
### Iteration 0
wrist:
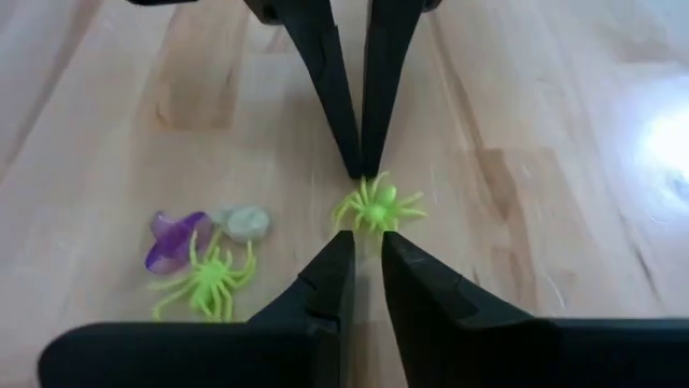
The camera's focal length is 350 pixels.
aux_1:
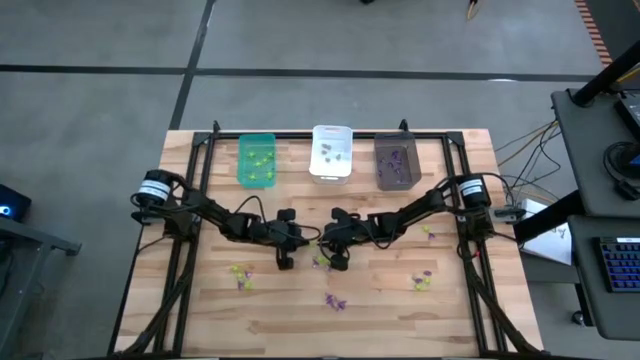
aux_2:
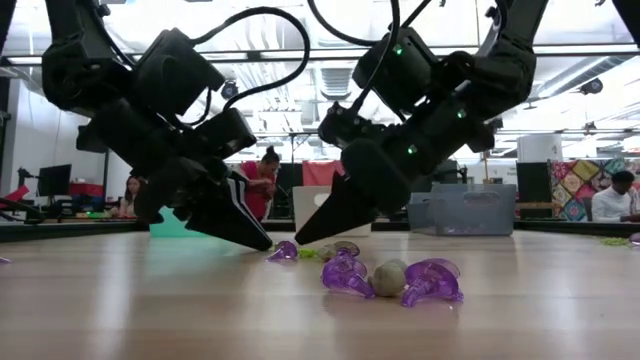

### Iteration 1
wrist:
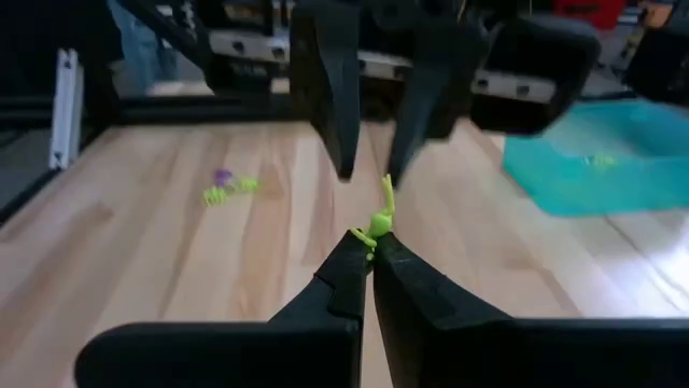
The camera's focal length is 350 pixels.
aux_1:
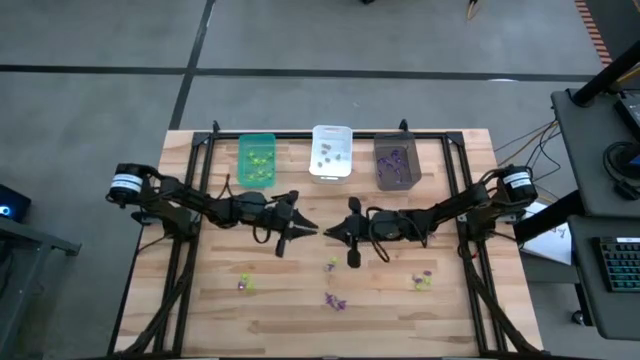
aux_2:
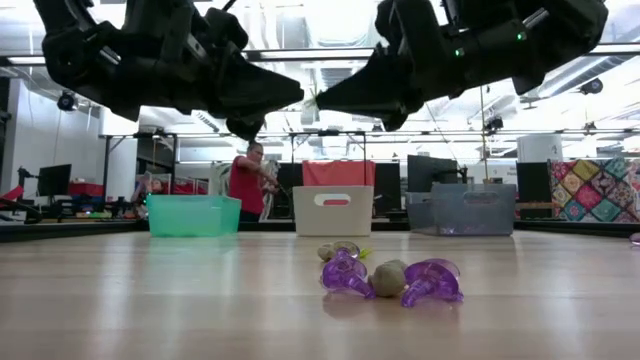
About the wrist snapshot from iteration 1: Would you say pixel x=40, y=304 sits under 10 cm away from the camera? No.
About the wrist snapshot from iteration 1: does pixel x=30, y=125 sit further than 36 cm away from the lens Yes.
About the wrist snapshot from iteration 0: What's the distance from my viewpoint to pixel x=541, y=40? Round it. Looks like 17 cm.
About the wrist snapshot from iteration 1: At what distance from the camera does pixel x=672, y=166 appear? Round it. The camera is 31 cm from pixel x=672, y=166.
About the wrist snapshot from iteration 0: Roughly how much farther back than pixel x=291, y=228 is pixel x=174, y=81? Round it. Depth difference is 4 cm.
